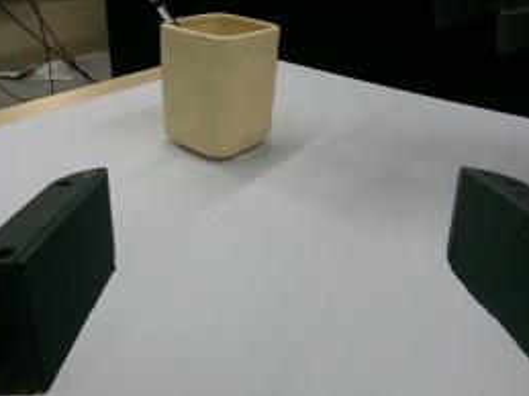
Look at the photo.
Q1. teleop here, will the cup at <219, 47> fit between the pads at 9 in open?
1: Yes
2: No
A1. 1: Yes

